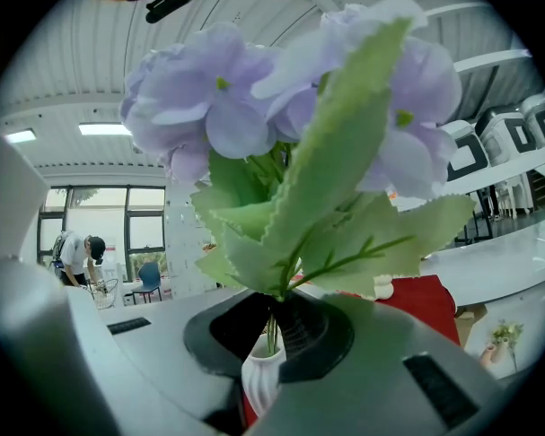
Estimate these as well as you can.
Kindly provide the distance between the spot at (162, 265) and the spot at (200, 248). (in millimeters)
Somewhere around 1134mm.
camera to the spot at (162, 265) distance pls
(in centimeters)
It's about 249.8cm away.
